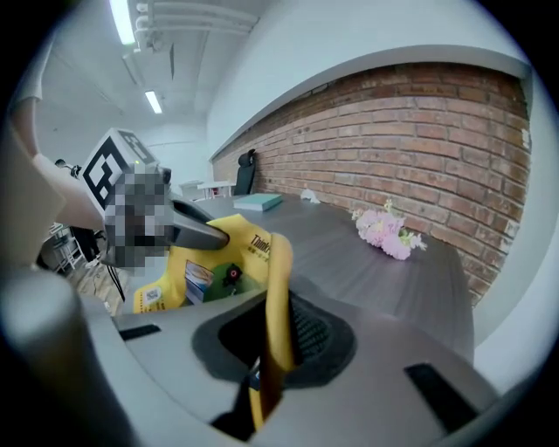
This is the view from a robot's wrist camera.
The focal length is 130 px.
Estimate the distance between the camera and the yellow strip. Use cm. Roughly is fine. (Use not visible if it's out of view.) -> 9 cm
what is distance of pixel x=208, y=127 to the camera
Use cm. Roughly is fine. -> 310 cm
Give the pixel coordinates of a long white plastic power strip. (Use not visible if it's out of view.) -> not visible
